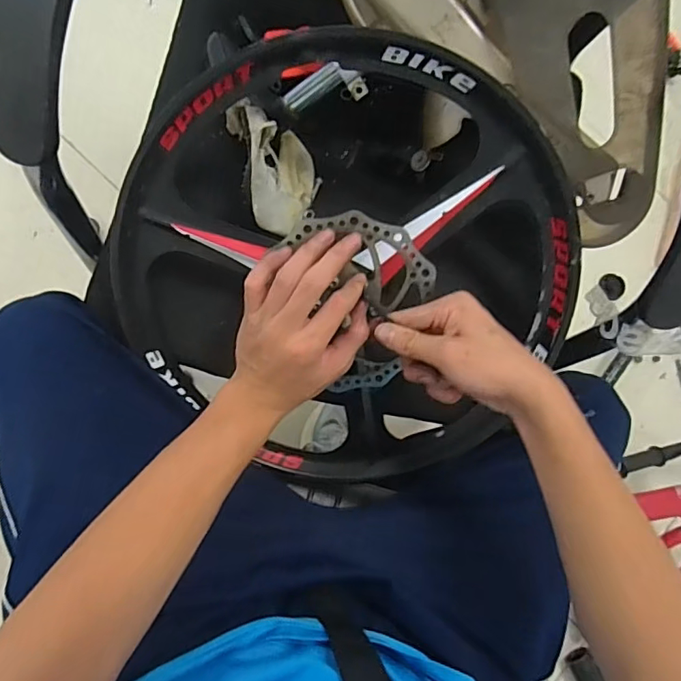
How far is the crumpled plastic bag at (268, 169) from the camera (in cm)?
48.3
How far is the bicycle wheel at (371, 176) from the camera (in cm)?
46.2
